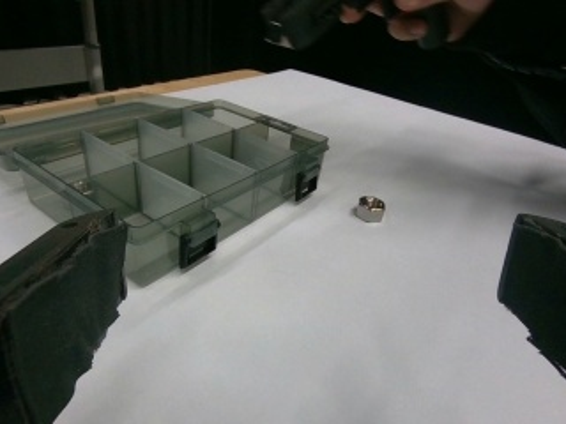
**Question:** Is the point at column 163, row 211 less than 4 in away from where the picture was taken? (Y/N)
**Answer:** N

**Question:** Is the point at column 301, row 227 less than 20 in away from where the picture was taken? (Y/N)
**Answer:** Y

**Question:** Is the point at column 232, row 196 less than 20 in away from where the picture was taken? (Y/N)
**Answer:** Y

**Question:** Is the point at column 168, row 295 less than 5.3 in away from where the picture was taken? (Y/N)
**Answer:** N

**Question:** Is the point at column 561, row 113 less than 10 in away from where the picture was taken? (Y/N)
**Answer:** N

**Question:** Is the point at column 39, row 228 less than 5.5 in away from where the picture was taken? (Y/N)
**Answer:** N

